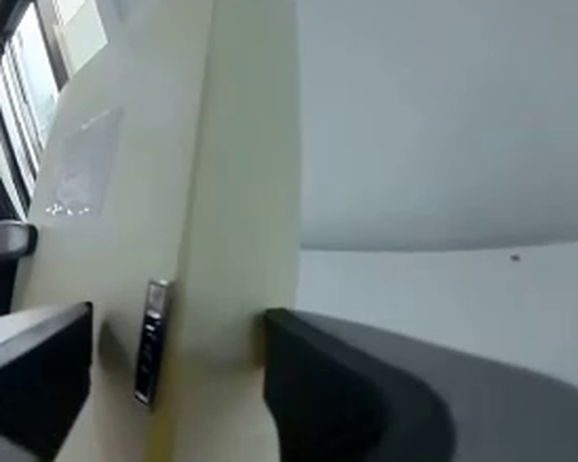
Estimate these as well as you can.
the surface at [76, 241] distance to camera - 12 centimeters.
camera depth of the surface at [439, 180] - 62 centimeters.
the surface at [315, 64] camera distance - 61 centimeters.
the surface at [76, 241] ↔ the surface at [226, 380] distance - 8 centimeters.
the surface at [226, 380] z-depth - 10 centimeters.
